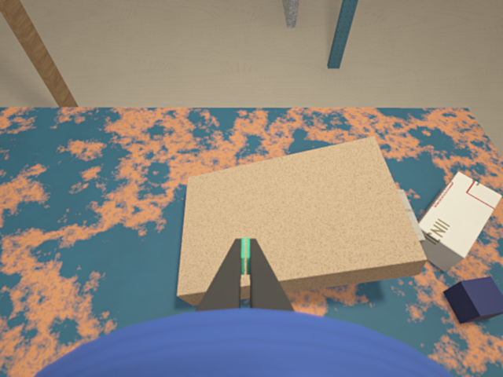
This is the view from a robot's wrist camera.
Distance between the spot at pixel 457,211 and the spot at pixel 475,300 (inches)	3.4
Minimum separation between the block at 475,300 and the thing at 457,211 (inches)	0.7
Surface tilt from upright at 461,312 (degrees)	0
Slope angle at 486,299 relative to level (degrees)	0
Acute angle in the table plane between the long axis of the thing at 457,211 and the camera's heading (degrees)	44
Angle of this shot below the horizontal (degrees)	53
